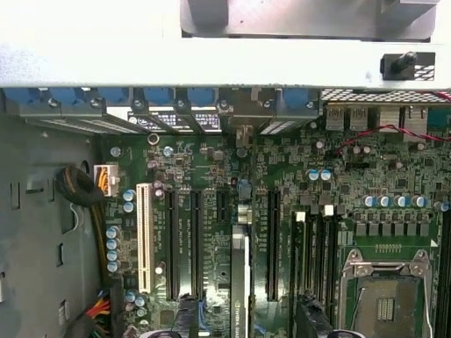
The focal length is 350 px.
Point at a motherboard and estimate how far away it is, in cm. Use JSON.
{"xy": [328, 212], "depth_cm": 26.0}
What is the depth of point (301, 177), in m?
0.276
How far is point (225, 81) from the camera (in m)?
0.123
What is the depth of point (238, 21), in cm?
27.7
